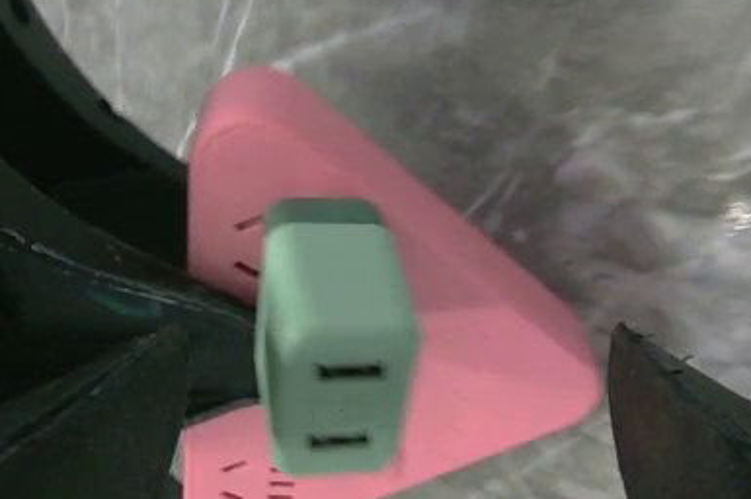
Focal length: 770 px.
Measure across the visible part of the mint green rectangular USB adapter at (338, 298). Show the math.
Physical span ≈ 5.6 cm
Edges: (338, 199), (338, 472)
Span in pixels = 472 - 199 = 273 px
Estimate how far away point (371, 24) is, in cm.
27.0
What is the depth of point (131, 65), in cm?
36.5
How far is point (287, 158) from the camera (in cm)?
16.7
